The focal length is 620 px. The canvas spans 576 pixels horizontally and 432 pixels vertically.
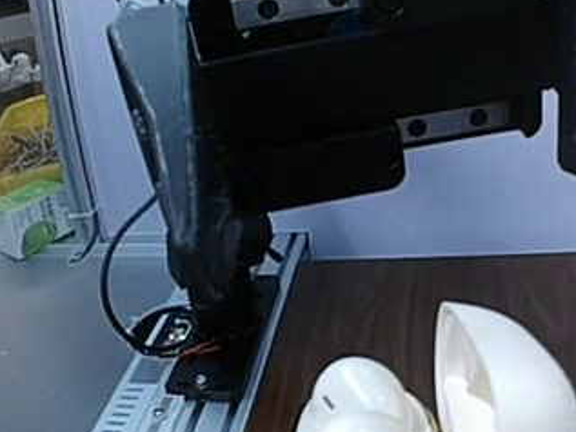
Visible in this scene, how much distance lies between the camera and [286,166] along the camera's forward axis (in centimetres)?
17.5

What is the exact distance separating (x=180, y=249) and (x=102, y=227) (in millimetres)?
754

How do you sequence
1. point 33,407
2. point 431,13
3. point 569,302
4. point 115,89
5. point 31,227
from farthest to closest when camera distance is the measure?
point 31,227 > point 115,89 > point 569,302 > point 33,407 > point 431,13

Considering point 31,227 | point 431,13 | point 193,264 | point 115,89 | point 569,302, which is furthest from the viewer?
point 31,227

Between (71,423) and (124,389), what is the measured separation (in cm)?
5.9

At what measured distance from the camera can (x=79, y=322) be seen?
2.100ft

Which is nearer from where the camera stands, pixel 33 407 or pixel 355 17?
pixel 355 17

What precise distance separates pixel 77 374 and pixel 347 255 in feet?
1.183

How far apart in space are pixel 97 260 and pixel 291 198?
64.2 centimetres

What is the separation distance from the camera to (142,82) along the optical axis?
0.124 meters

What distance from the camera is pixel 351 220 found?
0.739m

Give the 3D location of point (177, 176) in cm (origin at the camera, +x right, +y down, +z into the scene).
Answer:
(-1.9, -0.7, 10.7)

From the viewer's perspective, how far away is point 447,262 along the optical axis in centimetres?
67.7

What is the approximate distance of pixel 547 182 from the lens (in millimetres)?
672

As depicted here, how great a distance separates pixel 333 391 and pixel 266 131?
0.330ft

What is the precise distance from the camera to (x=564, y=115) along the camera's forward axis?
6.42 inches

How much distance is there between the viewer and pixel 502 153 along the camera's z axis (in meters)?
0.670

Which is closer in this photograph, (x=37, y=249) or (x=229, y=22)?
(x=229, y=22)

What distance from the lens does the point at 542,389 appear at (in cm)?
7.3

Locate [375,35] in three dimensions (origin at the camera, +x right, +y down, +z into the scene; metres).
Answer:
(0.023, -0.050, 0.163)

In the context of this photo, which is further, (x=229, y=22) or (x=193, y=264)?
(x=229, y=22)

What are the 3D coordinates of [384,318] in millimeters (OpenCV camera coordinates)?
(93, 100, 590)

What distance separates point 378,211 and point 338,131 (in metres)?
0.561
